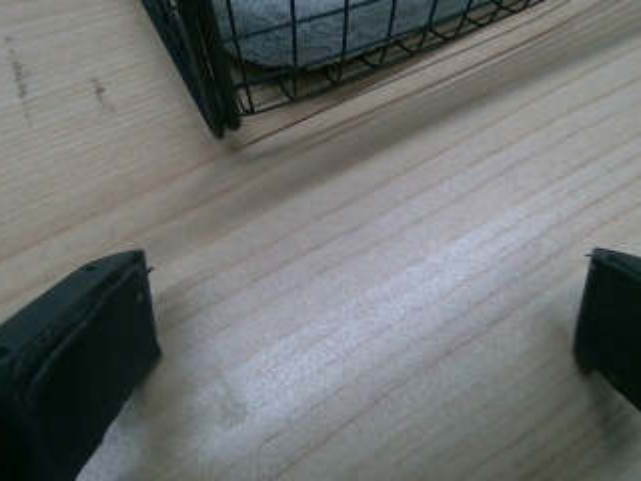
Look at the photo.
1. Judging from the image, how far is the surface at (121, 69) from the table at pixel (395, 301)? No need to be exact.
About 11 cm.
2. Let me know the depth of the table at pixel (395, 301). No need to be exact.
About 10 cm.
3. Is the camera more than 28 cm away from the surface at (239, 223)? (Y/N)
N.
4. Give me the depth of the surface at (411, 457). No need to be exact.
About 9 cm.
5. What is the distance between the camera and the surface at (121, 69)? No need to be exact.
About 14 cm.
